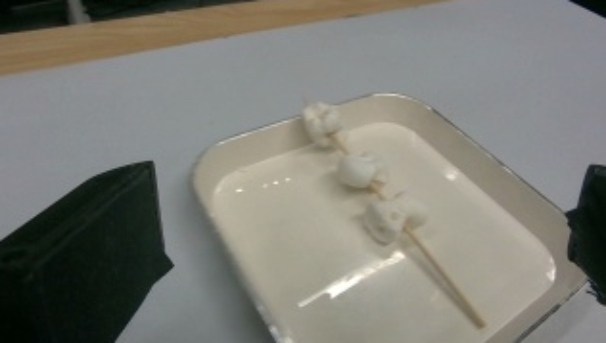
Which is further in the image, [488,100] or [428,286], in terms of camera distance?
[488,100]

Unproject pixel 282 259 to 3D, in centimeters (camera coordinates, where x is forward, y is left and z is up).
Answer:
(18.9, 0.9, -4.0)

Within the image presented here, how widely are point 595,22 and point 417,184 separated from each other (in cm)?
35.8

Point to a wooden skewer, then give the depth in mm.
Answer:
[442,276], 188 mm

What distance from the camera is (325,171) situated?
23.0 cm

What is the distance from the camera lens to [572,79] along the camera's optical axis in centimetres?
33.0

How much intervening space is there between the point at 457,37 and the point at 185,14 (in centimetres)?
25.2

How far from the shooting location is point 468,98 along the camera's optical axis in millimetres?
296

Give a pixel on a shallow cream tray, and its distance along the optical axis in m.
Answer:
(516, 221), 0.213 m

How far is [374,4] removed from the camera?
17.33 inches

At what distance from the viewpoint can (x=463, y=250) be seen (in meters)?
0.20

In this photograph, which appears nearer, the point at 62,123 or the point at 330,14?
the point at 62,123

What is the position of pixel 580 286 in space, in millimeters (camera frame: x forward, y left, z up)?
(182, -126, -52)

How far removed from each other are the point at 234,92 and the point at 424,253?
0.528ft

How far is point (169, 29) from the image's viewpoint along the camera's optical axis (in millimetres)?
371

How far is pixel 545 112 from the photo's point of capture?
0.962 feet

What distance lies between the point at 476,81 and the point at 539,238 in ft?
0.50

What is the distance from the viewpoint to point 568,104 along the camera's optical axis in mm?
303

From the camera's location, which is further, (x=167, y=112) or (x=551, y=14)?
(x=551, y=14)
